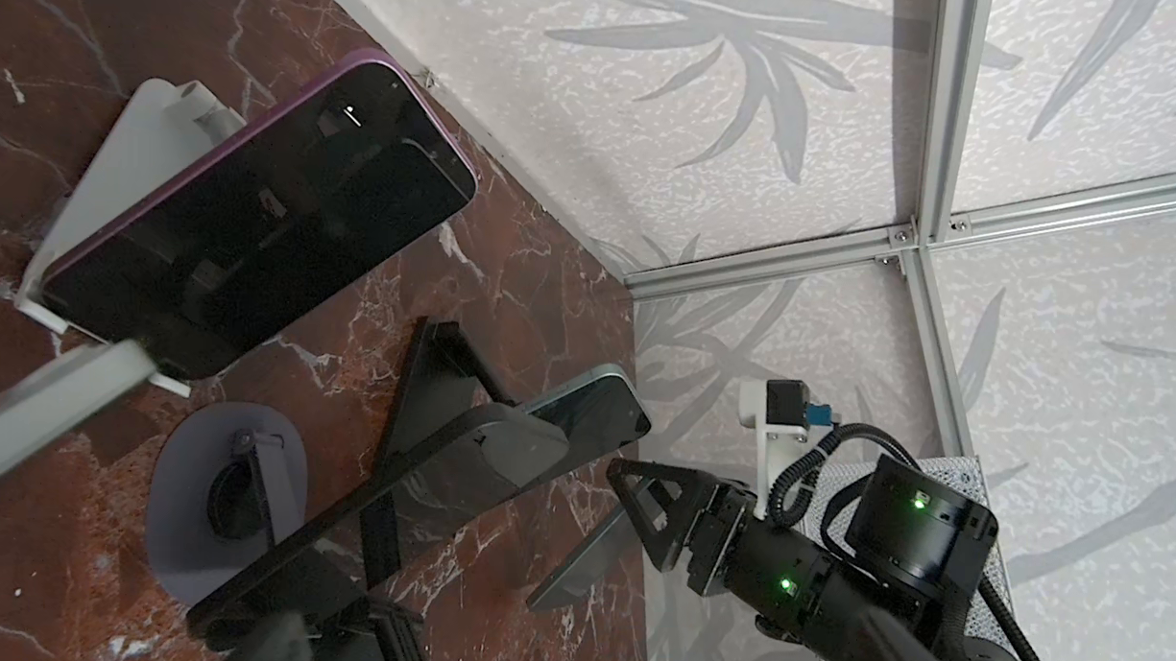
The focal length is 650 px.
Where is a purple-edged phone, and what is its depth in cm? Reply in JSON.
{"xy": [257, 225], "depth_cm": 23.2}
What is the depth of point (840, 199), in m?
0.766
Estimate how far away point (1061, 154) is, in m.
0.683
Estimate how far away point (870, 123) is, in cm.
63.3
